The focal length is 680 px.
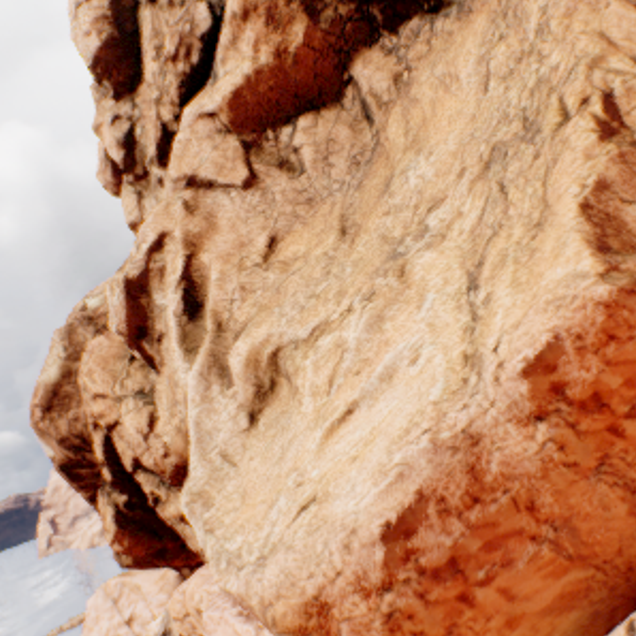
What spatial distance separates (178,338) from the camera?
1547cm

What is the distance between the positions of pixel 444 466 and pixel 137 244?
10044 mm

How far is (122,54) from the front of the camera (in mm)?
20900

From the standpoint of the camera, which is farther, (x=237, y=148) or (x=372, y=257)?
(x=237, y=148)

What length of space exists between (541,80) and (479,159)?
2.01 m

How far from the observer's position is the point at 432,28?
687 inches

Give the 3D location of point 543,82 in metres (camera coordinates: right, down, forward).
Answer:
(4.40, -4.60, 13.20)

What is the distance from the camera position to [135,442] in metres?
17.8

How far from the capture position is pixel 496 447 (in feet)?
32.2

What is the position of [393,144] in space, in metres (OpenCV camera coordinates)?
(1.78, -4.04, 15.89)

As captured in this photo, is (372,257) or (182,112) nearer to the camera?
(372,257)

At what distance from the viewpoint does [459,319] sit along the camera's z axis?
1100 cm

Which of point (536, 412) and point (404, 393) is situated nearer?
point (536, 412)

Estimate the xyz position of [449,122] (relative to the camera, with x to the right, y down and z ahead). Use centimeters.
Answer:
(281, -415, 1447)

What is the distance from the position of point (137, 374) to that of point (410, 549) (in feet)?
39.7

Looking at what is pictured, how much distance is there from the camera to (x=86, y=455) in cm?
3331

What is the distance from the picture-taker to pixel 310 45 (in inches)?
685

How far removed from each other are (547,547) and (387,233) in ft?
21.8

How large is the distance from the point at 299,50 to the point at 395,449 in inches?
450

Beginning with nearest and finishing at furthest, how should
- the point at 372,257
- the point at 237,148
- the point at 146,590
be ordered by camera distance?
the point at 372,257 < the point at 237,148 < the point at 146,590

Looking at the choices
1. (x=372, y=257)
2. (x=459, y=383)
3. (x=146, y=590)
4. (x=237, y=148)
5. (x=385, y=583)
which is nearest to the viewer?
(x=385, y=583)

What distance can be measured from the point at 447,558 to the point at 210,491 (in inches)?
182

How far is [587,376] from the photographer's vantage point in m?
9.40
